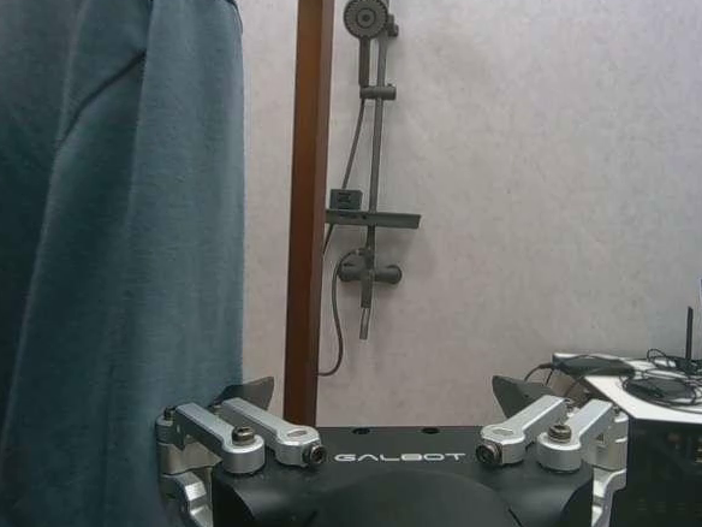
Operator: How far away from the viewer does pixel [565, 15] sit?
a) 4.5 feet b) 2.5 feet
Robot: a) 4.5 feet
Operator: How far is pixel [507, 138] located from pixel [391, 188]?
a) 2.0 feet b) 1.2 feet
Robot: b) 1.2 feet
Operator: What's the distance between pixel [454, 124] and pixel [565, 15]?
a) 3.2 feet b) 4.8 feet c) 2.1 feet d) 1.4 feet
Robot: d) 1.4 feet
